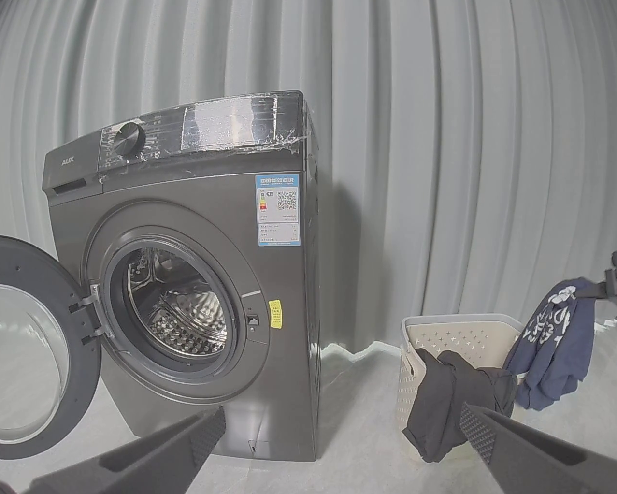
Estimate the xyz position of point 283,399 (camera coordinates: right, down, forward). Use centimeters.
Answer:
(-6.0, 32.1, 47.2)

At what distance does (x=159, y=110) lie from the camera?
14.82 inches

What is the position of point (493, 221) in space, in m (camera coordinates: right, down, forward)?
(0.760, -0.130, 0.883)

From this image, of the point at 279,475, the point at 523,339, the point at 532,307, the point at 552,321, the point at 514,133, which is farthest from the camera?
the point at 532,307

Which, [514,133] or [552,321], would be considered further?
[514,133]

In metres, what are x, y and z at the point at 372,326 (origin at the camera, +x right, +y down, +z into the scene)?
(0.276, 0.347, 1.034)

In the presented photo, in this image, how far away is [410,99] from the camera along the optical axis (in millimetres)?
827

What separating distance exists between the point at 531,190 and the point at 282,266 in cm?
113.2

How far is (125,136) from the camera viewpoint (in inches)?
14.53

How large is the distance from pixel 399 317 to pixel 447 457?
0.60 m

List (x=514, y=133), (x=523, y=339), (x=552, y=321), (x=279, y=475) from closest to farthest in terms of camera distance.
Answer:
(x=552, y=321), (x=523, y=339), (x=279, y=475), (x=514, y=133)

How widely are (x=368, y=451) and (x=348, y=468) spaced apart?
0.08 m

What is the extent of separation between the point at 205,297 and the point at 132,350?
0.960 feet

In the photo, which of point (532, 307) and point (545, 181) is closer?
point (545, 181)

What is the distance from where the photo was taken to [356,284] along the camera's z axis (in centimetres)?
94.8

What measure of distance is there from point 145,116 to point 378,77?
772 mm

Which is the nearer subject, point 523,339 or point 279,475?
point 523,339

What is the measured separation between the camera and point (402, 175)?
2.976 feet

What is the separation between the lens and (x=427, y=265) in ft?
3.06

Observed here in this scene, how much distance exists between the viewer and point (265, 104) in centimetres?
35.7

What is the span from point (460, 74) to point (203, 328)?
125.8cm

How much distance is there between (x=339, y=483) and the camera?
0.47 meters

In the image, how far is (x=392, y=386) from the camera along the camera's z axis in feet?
2.65
